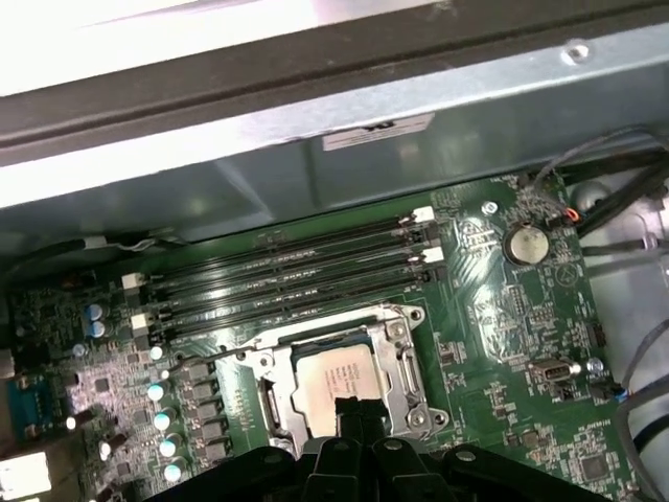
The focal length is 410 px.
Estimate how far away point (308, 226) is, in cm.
21.9
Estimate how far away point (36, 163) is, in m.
0.07
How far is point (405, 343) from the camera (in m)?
0.21
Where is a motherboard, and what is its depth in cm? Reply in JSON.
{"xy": [442, 303], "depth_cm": 21.9}
